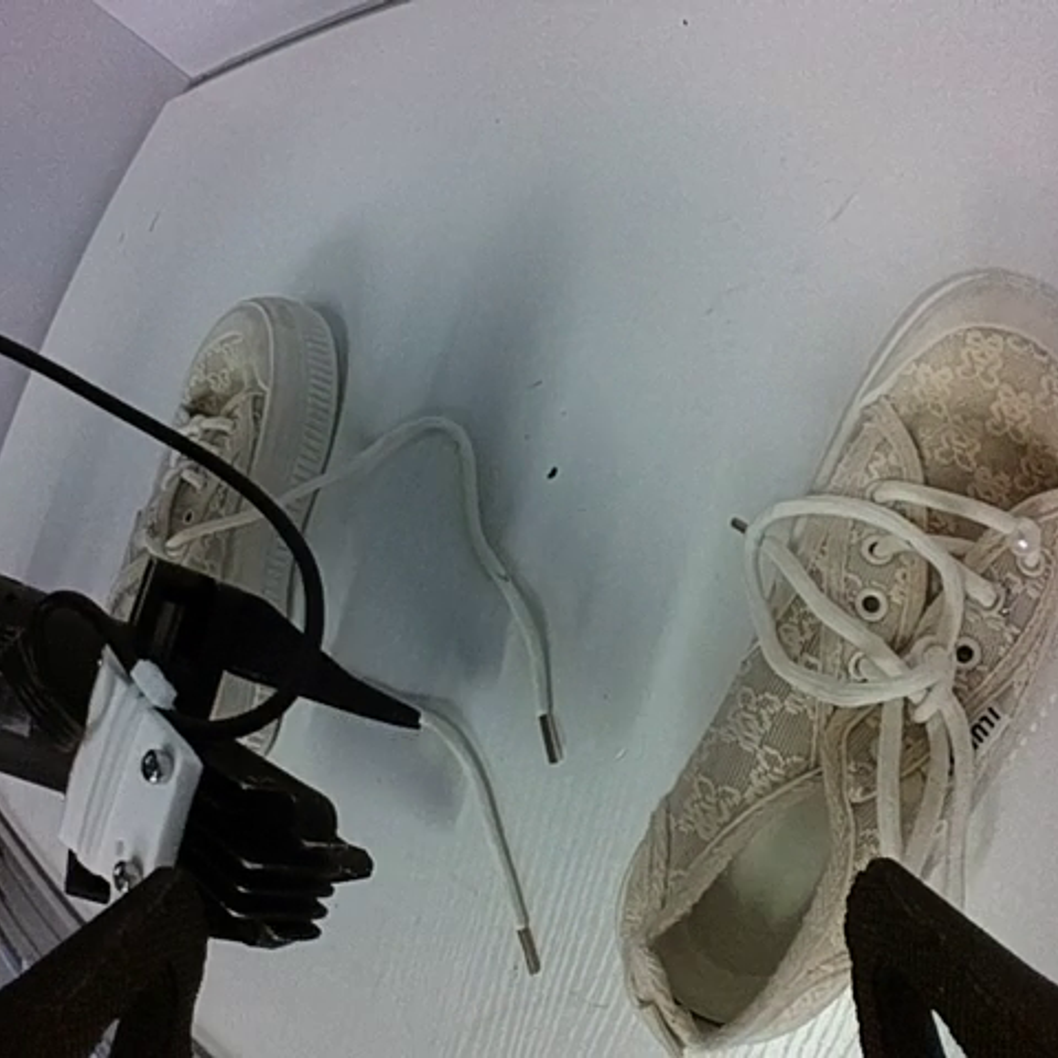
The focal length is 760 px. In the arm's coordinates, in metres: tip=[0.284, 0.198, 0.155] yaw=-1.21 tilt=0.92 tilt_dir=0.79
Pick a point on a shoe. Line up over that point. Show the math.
Shoe: at (942, 567)
Where the gripper would land: (717, 853)
Gap right in the image ~ 0.061 m
Gap up in the image ~ 0.062 m
Image right, in the arm's axes = (cos(yaw), sin(yaw)) = (cos(-1.21), sin(-1.21)) = (0.353, -0.936)
Image up, in the arm's axes = (-sin(yaw), cos(yaw)) = (0.936, 0.353)
Move = gap right * image right + gap up * image up = 0.061 * (0.353, -0.936) + 0.062 * (0.936, 0.353) = (0.080, -0.035) m
Goal = tip + move = (0.284, 0.198) + (0.080, -0.035) = (0.364, 0.163) m
Distance to move = sqrt(0.080**2 + (-0.035)**2) = 0.087 m
Already lined up (within 0.02 m)? 0.087 >= 0.02, so no
